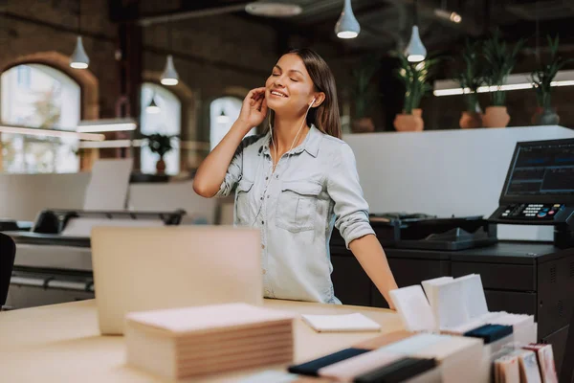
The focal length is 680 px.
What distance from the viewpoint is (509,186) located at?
3418 millimetres

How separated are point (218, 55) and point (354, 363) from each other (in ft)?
38.3

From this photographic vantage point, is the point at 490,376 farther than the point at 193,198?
No

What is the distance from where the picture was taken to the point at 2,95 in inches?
402

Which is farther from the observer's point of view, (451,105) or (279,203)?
(451,105)

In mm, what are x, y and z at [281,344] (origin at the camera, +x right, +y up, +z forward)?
(-9, -252, 1123)

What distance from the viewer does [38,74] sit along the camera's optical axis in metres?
10.8

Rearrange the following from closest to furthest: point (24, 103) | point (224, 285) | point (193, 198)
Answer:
point (224, 285)
point (193, 198)
point (24, 103)

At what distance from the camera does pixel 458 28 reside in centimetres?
917

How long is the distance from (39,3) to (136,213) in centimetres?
641

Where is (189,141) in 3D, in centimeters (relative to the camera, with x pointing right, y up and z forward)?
(-175, 90, 1223)

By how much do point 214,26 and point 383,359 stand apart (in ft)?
38.3

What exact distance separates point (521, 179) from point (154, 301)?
252 cm

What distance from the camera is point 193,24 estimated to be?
39.7ft

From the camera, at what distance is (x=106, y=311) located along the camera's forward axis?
1.40 metres

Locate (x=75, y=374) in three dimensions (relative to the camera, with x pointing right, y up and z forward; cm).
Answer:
(-35, -31, 113)

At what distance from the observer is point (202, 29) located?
39.8 ft

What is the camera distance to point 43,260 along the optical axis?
521 centimetres

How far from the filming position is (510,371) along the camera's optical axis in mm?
1266

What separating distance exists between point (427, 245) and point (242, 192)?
1.28 meters

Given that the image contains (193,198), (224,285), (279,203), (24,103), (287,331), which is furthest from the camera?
(24,103)

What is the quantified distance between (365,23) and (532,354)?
9211 mm

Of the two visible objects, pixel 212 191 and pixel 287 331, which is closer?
pixel 287 331
